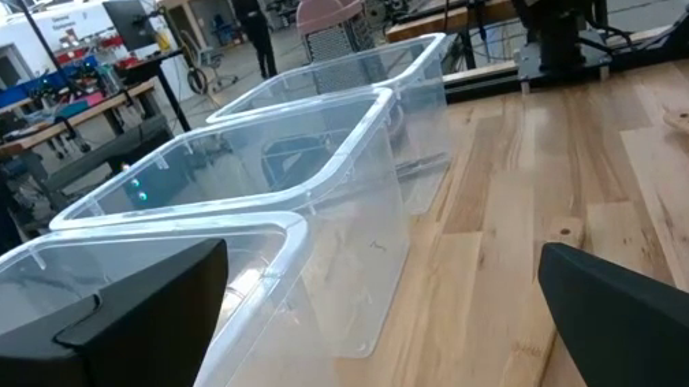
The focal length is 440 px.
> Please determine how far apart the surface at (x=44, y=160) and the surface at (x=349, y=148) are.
about 336.2 centimetres
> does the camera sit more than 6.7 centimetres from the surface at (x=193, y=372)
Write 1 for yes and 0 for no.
1
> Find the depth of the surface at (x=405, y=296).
about 36.4 centimetres
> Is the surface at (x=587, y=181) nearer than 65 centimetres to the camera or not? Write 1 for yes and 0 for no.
1
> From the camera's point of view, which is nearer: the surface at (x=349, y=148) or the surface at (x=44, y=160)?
the surface at (x=349, y=148)
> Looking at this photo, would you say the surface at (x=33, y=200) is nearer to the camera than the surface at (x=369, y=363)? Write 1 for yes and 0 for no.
0
